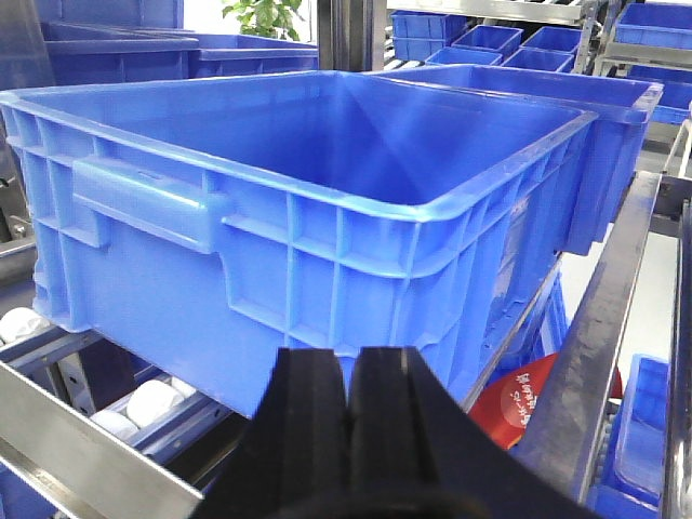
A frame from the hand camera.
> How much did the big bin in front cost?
The photo can't show that.
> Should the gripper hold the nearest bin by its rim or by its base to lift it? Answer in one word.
Rim
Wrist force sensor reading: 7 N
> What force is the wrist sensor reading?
7 N
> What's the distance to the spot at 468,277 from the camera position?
Roughly 0.288m from the viewpoint.
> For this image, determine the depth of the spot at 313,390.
It's roughly 0.097m from the lens.
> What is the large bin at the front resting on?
It is resting on a metal conveyor frame with rollers or wheels.
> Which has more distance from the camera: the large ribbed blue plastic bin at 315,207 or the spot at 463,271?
the spot at 463,271
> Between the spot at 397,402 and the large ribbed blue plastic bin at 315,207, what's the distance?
0.152m
